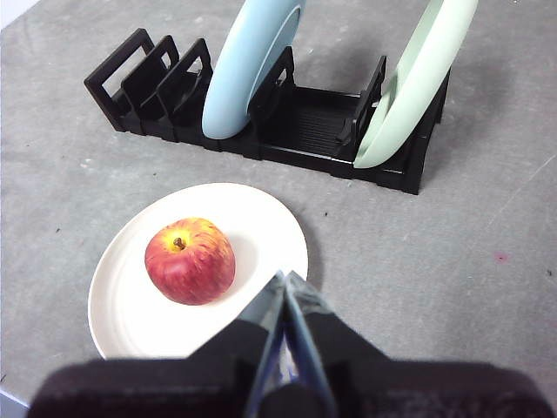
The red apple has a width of 7.0 cm.
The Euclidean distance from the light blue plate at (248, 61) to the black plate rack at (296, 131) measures 15.0 cm.
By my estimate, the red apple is 30.9 cm from the camera.
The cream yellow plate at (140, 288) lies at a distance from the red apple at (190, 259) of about 9.9 cm.
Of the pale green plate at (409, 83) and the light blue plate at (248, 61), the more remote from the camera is the light blue plate.
